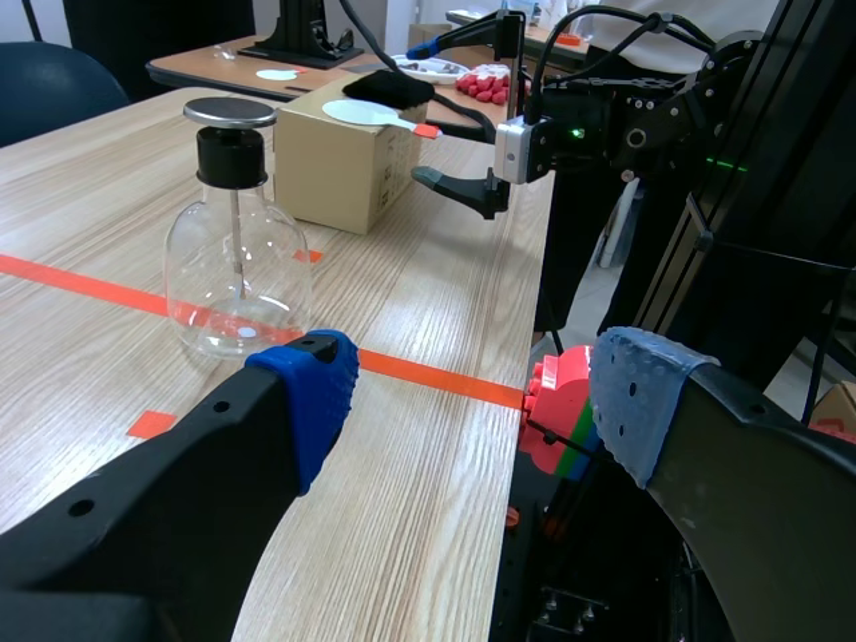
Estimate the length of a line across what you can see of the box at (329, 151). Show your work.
Real span ≈ 13.7 cm
Opposite edges: (285, 107), (387, 209)
Span in the image = sqrt((387 - 285)^2 + (209 - 107)^2) = 144 px
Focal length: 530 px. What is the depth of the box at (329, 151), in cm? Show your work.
Depth = focal length * real span / span in the image = 530 * 13.7 / 144 = 50.4 cm
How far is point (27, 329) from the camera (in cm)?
35.1
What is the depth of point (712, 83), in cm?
38.7
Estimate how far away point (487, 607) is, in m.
0.244
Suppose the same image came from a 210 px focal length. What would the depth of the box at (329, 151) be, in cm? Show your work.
Depth = focal length * real span / span in the image = 210 * 13.7 / 144 = 20.0 cm
